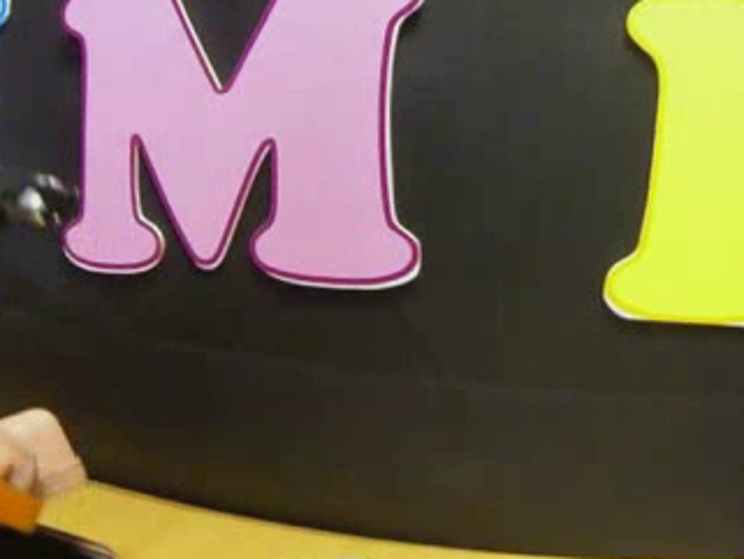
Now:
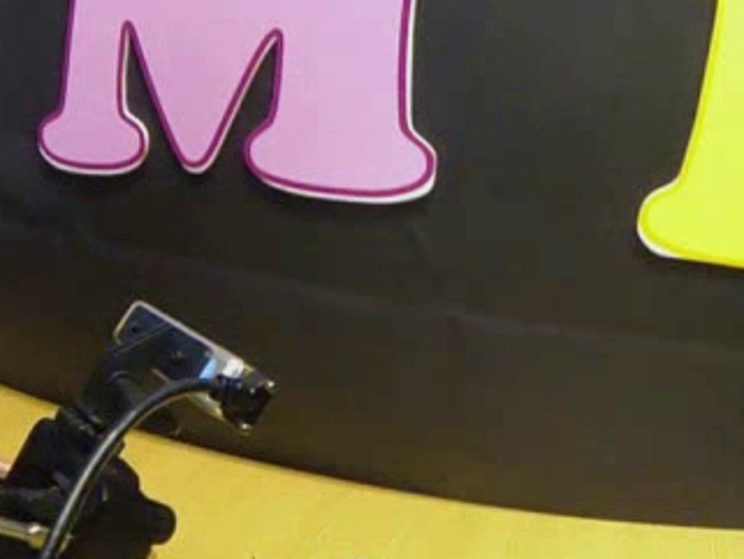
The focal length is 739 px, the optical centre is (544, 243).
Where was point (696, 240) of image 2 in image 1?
[659, 302]
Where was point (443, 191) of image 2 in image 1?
[429, 275]
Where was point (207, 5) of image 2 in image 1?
[205, 118]
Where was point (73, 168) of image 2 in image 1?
[96, 268]
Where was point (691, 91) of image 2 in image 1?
[643, 168]
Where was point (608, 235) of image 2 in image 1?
[578, 304]
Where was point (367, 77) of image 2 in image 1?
[352, 178]
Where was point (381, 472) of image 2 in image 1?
[396, 526]
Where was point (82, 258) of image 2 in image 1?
[111, 348]
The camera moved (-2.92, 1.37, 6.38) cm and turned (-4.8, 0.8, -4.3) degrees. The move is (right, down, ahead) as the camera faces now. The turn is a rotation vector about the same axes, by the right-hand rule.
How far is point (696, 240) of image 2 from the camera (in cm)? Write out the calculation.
Same point in image 1: (659, 302)
Lens distortion: too large to triangulate
Depth by eye ~ 54.1 cm
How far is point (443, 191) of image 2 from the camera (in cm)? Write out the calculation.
Same point in image 1: (429, 275)
Lens distortion: too large to triangulate
Depth by eye ~ 53.7 cm
